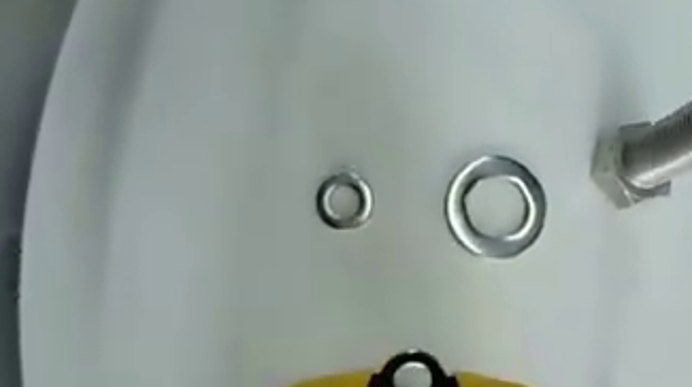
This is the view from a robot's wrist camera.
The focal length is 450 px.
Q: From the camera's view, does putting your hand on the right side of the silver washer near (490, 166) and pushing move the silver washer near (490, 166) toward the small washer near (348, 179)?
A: yes
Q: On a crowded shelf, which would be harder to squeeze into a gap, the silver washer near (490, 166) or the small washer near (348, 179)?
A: the silver washer
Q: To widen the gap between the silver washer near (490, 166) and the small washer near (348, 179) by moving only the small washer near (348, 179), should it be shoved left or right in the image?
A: left
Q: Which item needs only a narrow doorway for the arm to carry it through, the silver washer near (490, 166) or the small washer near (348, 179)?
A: the small washer
